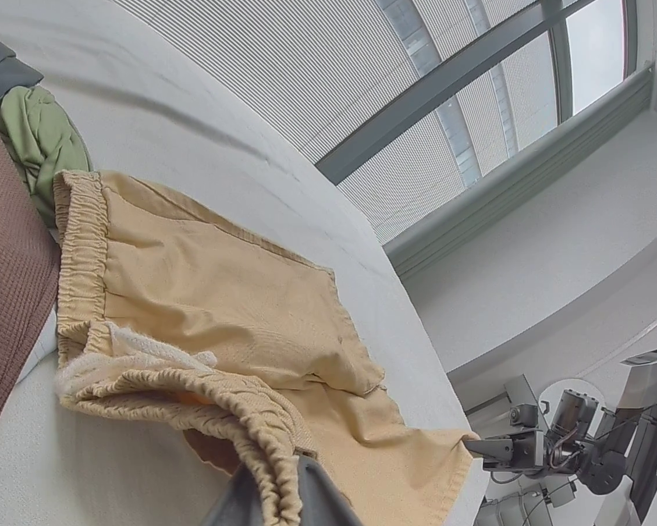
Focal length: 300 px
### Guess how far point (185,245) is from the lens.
25.9 cm.

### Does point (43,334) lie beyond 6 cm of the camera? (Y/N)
Y.

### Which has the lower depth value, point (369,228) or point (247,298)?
Point (247,298).

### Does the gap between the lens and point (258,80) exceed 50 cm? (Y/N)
Y.

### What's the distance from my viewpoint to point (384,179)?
173.1 cm.

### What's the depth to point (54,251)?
14.7 cm.

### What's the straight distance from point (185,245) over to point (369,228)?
141.9 cm.

